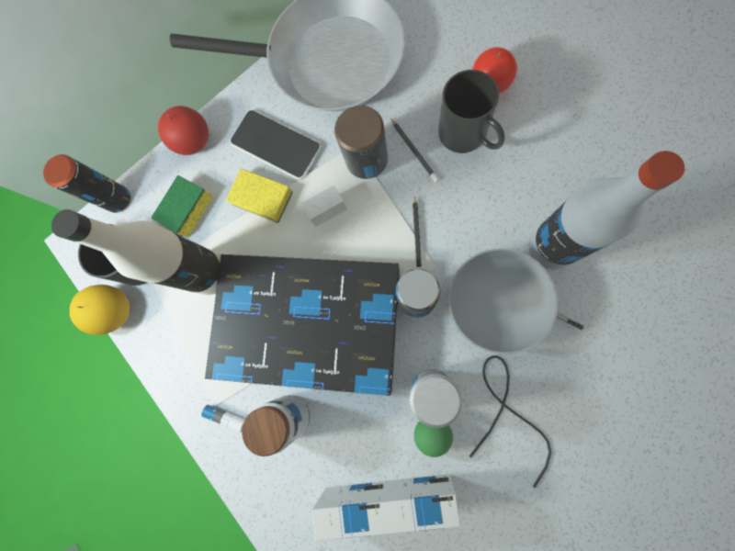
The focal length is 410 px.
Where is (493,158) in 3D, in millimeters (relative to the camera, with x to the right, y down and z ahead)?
(212, -196, 693)

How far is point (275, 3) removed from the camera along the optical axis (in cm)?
89.1

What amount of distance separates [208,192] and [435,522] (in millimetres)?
617

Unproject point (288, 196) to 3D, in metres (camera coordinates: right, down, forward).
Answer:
(-0.135, -0.135, 0.710)

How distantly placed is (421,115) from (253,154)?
0.994 feet

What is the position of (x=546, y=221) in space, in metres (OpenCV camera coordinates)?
(0.253, -0.076, 0.586)

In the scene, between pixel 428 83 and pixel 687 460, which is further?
pixel 428 83

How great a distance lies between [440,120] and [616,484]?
1.977ft

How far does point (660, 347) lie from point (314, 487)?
22.17 inches

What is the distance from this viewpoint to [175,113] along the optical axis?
0.688 m

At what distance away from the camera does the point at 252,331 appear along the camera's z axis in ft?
2.069

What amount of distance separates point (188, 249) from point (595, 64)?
0.723m

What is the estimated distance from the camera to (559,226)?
523mm

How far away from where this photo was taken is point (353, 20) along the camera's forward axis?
0.761 m

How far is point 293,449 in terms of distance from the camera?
25.65 inches

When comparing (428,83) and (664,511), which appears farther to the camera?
(428,83)

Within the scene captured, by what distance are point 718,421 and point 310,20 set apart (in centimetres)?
92.7

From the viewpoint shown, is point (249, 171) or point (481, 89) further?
point (249, 171)

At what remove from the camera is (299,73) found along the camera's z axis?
755 mm

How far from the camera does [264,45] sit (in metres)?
0.724

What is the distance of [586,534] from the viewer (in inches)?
23.17
